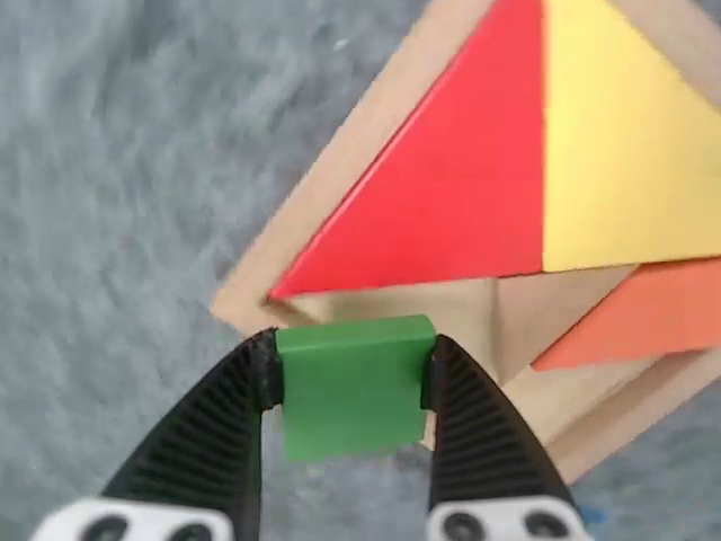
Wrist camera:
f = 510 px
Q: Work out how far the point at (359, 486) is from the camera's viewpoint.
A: 6.8in.
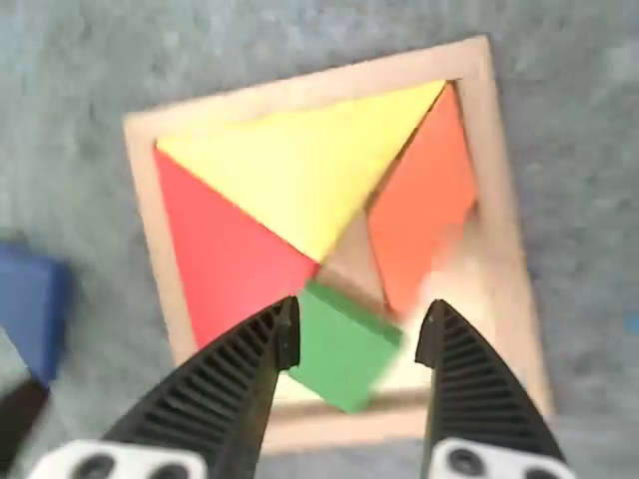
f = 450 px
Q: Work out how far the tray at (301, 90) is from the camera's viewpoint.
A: 5.7in.
